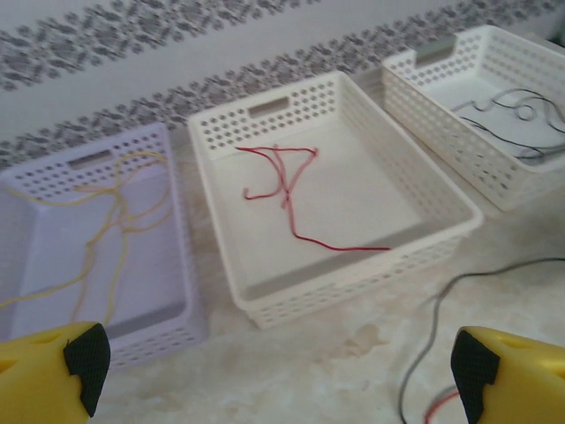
Query: Along the direction of approach, how far does the white basket at 372,190 lie ahead of the tips?
Result: 37.6 cm
Query: left or right of the jaws: the white basket at 372,190
Result: right
